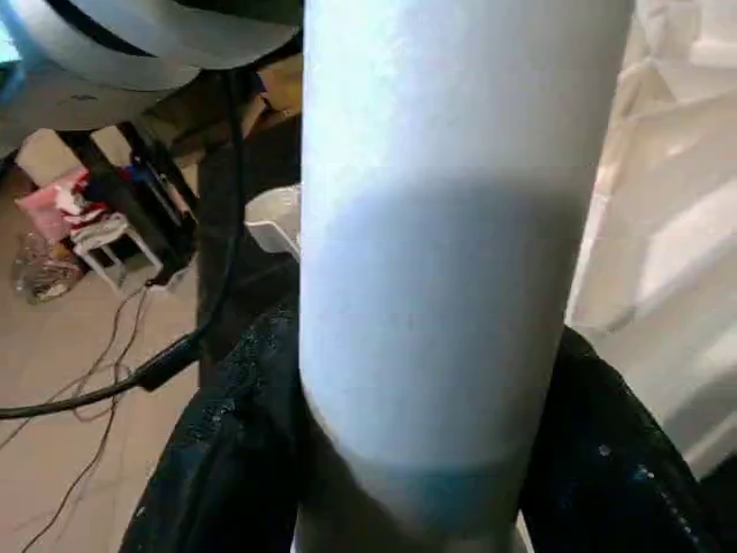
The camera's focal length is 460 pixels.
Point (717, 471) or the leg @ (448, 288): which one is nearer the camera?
the leg @ (448, 288)
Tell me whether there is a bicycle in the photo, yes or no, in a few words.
No, there's no bicycle.
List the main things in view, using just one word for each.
Cylinder, gripper, cables, stool, floor
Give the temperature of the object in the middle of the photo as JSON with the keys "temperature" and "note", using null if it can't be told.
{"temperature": null, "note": "A photo can't show how warm or cold the object is."}
